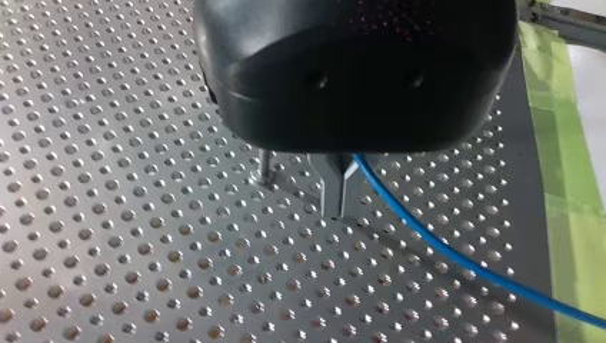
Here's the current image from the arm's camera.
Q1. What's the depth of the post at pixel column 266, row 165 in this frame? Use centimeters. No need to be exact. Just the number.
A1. 32

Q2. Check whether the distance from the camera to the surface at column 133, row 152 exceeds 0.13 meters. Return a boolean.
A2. True

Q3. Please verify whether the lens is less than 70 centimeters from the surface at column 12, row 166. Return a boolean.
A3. True

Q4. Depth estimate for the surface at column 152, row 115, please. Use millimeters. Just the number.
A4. 349

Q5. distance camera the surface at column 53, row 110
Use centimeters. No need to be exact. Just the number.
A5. 34

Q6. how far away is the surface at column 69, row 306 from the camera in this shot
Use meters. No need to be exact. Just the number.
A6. 0.26

